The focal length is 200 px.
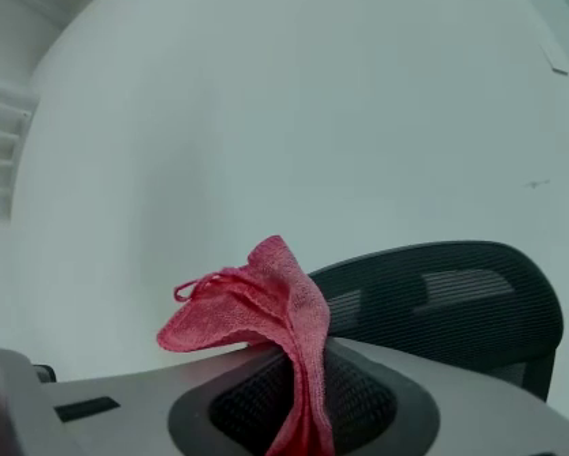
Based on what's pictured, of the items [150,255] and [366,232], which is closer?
[366,232]

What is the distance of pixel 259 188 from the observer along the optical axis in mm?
321

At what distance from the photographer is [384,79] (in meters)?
0.27

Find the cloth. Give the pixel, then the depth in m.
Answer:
(268, 316), 0.099 m

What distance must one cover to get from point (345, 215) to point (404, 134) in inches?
6.29

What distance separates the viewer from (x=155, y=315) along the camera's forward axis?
0.38m

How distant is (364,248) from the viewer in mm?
284

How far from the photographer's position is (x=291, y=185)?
0.31 meters

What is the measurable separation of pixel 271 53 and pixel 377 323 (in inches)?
17.55

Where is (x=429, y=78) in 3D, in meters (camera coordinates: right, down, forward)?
(0.235, -0.260, 0.254)

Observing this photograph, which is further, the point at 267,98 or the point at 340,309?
the point at 267,98

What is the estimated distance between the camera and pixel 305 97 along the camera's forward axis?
0.30m

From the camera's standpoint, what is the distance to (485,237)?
0.24 m

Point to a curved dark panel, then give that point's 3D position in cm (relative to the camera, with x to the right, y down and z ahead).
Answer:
(452, 294), at (15.0, 6.0, 14.4)

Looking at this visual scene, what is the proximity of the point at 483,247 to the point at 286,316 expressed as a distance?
19.7 cm

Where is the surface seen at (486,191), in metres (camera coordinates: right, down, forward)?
(0.320, -0.064, 0.236)

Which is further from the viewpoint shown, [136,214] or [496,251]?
[136,214]

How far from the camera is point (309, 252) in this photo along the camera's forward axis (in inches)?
11.96

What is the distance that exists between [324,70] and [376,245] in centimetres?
30.1
